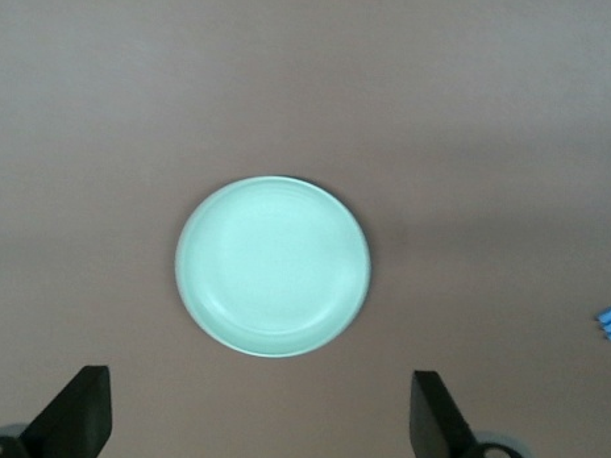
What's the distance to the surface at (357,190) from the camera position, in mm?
548 millimetres
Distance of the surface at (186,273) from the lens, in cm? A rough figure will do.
54 centimetres
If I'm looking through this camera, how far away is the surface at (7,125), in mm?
515 millimetres
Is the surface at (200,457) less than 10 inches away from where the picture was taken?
no
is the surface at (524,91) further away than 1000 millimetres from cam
no
